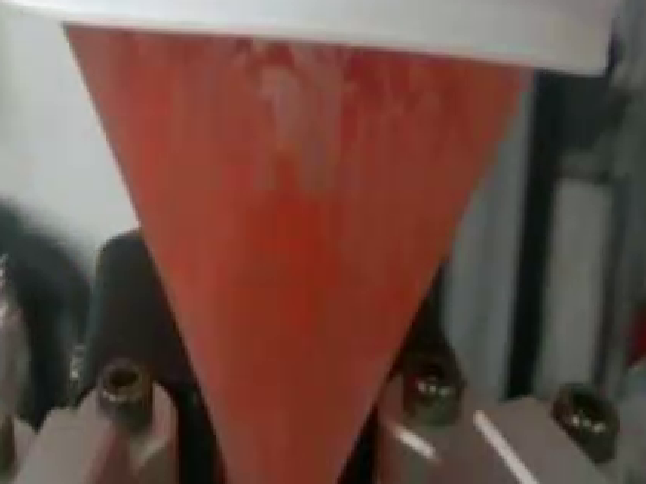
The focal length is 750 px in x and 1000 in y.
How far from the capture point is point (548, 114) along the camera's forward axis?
110.6 cm

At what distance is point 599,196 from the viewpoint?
1635 mm

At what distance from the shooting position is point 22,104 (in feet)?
2.23

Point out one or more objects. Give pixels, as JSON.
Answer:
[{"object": "cup", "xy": [302, 244]}]

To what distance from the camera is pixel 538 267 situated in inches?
47.54

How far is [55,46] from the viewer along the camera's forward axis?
25.21 inches

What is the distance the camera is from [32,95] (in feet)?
2.20

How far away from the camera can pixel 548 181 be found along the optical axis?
3.797 feet

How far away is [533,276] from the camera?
1.21 meters
